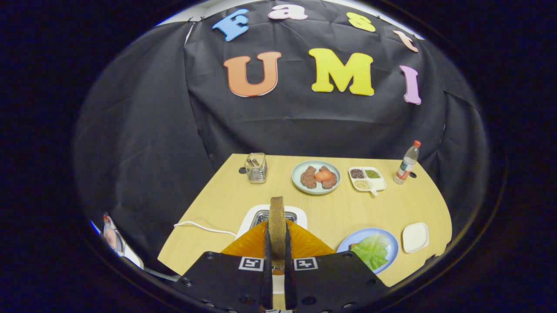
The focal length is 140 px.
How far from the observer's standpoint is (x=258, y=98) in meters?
0.696

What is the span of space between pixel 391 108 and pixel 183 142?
49.15 inches

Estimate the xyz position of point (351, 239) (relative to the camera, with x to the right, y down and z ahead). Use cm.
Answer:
(19.3, 25.6, 29.0)

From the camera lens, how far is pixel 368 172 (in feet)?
1.814

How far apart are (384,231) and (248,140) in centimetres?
84.6

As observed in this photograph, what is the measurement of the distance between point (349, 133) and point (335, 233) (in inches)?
24.81

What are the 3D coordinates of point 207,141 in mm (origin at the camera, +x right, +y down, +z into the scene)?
(-493, -130, 821)

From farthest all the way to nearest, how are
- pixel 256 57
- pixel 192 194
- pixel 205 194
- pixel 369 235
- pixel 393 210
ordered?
1. pixel 192 194
2. pixel 256 57
3. pixel 205 194
4. pixel 393 210
5. pixel 369 235

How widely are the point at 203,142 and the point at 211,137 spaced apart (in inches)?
2.44

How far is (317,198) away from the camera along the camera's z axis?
0.474 meters

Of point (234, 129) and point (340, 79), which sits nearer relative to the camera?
point (340, 79)

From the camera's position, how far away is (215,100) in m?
0.678

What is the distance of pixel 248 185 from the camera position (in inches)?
21.76

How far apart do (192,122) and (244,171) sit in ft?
1.598

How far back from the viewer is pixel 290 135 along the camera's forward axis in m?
0.794

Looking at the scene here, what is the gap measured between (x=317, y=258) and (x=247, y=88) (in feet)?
2.715

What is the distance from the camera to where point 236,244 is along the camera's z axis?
86 mm

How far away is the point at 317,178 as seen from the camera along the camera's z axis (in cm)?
54.8

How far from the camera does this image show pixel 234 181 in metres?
0.579

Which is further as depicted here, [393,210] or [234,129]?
[234,129]

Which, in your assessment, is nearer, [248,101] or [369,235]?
[369,235]

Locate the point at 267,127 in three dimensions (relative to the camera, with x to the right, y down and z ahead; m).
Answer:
(-0.086, -0.207, 0.782)

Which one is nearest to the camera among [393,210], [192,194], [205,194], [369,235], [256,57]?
[369,235]
